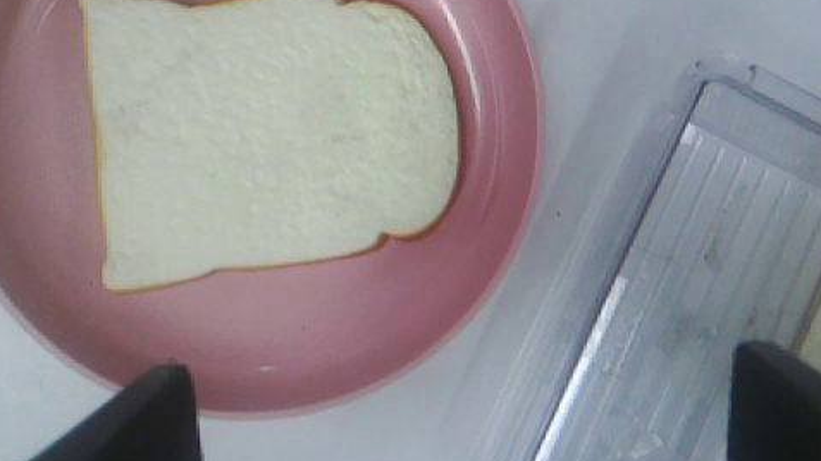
Q: What forward advance puts the fingertips level with the round pink plate at [7, 31]?
A: 0.205 m
Q: What's the sideways correction so the jaws line up with the round pink plate at [7, 31]?
A: 0.151 m left
Q: how much up/down does the arm need to go, in the gripper's frame, to face the round pink plate at [7, 31] straight on
A: 0.016 m up
